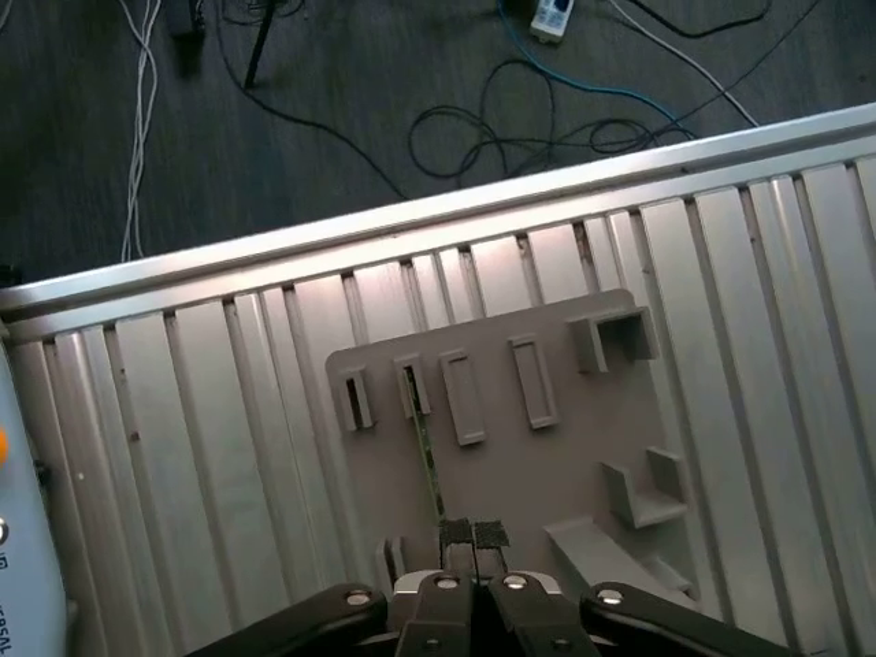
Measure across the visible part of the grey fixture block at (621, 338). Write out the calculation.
True size ≈ 4.6 cm
Endpoints: (576, 348), (652, 332)
Size in the image = √((652 − 576)² + (348 − 332)²) = 78 px
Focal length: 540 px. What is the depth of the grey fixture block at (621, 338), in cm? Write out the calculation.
Depth = focal length × true size ÷ size in the image = 540 × 4.6 ÷ 78 = 31.8 cm
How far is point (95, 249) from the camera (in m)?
1.185
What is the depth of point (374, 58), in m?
1.217
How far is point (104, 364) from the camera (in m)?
0.354
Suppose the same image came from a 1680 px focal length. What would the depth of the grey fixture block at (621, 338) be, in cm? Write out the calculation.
Depth = focal length × true size ÷ size in the image = 1680 × 4.6 ÷ 78 = 99.1 cm
